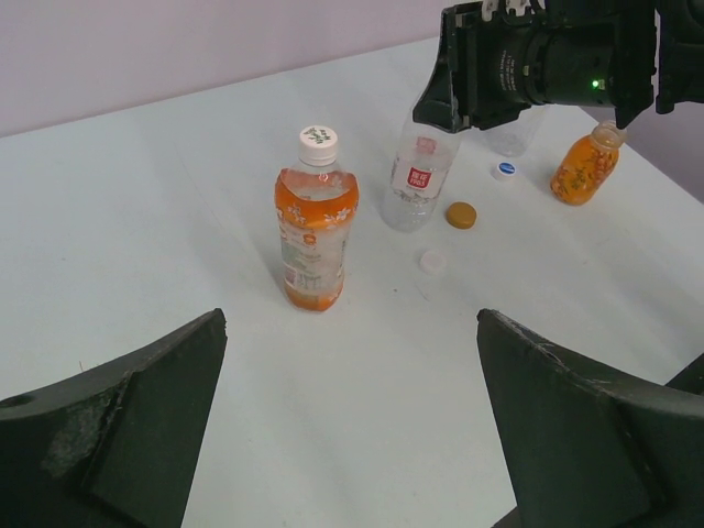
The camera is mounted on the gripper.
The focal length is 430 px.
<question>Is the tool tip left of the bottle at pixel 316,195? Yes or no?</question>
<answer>No</answer>
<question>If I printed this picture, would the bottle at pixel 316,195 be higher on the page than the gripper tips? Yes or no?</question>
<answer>Yes.</answer>
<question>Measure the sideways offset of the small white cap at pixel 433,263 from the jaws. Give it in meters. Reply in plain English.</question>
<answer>I need to move sideways to line up with the small white cap at pixel 433,263, and the move is 0.100 meters right.</answer>
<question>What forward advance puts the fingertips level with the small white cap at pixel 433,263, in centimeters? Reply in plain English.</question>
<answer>Along the gripper's pointing direction, the small white cap at pixel 433,263 lies ahead of the fingertips by 26.2 centimeters.</answer>
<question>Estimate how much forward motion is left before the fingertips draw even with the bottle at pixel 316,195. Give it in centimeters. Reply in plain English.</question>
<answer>Depth-wise, along the approach, the bottle at pixel 316,195 lies in front of the fingers by 18.2 centimeters.</answer>
